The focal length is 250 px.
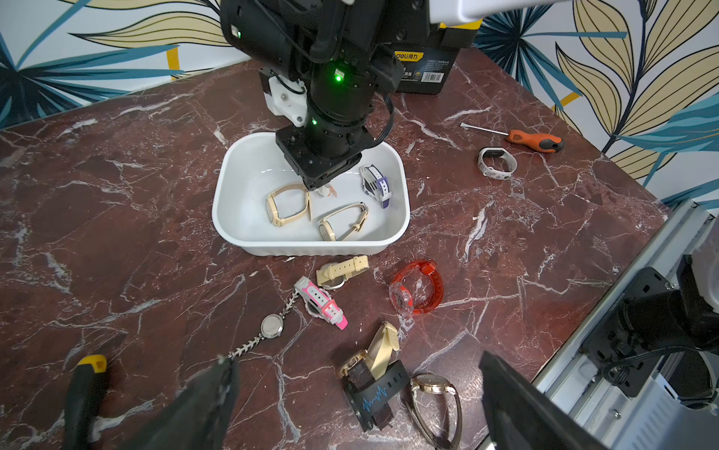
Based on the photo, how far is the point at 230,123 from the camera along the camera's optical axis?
1.461 feet

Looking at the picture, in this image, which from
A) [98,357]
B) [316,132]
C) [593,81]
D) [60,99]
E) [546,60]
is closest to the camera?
[316,132]

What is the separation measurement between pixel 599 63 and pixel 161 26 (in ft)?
2.723

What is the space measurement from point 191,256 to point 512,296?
0.454 meters

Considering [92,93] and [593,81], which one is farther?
[593,81]

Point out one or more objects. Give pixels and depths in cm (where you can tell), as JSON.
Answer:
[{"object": "storage box", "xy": [311, 248]}, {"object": "red see-through watch", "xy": [416, 285]}, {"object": "pink-and-grey watch", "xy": [323, 301], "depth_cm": 29.9}, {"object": "purple-and-white watch", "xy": [375, 184], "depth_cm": 39.5}]

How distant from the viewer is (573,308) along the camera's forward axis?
0.368 meters

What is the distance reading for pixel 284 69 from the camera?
19.9 cm

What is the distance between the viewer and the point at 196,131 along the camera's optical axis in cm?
43.0

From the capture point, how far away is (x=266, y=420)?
0.274 m

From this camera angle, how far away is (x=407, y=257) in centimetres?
37.5

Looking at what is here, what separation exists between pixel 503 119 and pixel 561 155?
130 millimetres

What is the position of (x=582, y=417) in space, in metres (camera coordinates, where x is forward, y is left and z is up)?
(0.307, -0.273, -0.222)

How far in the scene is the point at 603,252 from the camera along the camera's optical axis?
1.369ft

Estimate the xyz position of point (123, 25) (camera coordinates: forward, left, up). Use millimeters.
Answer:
(409, 384, 303)

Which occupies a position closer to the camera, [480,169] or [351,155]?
[351,155]

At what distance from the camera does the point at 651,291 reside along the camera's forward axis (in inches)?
15.08

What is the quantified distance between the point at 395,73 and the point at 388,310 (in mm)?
262
